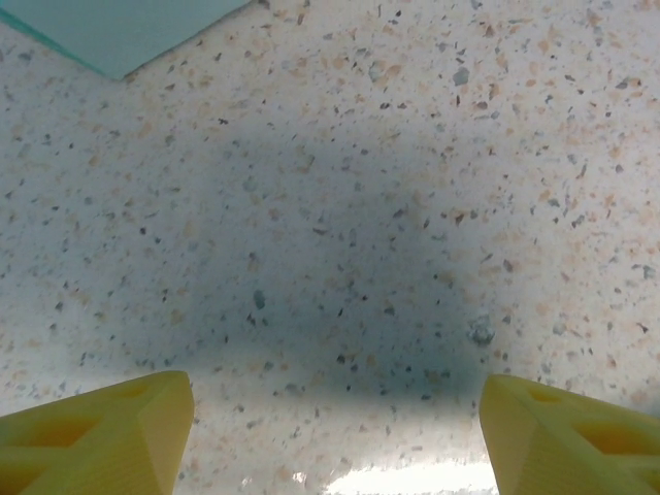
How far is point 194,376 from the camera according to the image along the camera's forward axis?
12.1 cm

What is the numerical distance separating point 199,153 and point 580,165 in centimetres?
10.8

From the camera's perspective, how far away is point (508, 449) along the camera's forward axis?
0.263 feet

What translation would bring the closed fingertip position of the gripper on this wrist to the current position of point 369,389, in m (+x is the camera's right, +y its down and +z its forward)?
(0.010, 0.007, 0.022)

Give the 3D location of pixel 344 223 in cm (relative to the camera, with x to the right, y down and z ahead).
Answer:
(0.4, -0.7, 11.5)

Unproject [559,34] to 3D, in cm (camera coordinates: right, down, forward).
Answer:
(6.3, -5.8, 10.8)

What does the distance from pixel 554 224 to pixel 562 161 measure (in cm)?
1.7

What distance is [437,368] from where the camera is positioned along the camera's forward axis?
0.113 meters

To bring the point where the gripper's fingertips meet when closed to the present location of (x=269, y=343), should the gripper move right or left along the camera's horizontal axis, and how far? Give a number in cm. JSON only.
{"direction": "left", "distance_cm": 1.9}

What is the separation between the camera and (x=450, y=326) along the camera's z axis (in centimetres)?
11.3

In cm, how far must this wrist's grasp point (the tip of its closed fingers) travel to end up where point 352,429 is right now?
3.0

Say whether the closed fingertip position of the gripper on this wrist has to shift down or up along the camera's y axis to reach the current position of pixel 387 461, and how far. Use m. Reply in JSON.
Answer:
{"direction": "down", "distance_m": 0.028}

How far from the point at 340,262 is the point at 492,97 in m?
0.062

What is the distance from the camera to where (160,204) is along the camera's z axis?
0.121 m

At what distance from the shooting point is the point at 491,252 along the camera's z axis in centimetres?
11.1

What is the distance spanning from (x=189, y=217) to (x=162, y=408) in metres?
0.058

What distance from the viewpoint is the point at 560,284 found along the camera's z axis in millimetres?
110

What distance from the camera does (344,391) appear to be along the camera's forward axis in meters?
0.116

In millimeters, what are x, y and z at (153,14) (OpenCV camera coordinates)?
(-46, -60, 102)

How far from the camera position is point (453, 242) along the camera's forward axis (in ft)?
0.369

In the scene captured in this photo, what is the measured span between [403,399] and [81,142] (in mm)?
124

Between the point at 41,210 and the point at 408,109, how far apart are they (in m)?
0.117
